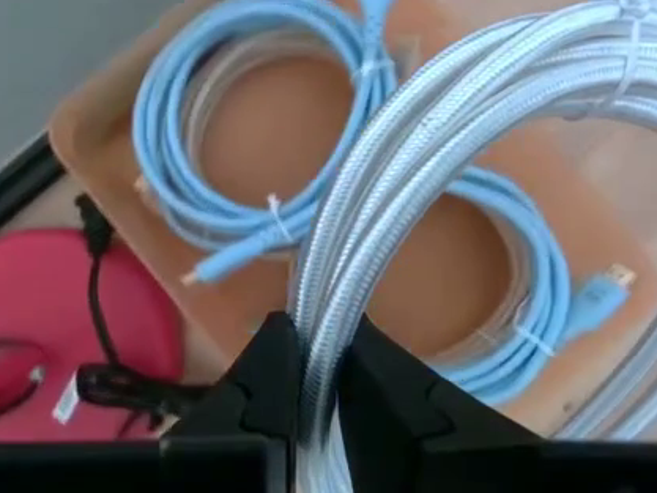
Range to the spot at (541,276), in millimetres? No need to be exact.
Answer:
262mm
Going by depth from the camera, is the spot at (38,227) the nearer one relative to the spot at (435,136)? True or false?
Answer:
false
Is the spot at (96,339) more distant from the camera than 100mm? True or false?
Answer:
true
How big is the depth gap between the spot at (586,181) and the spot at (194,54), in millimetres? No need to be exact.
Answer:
76mm
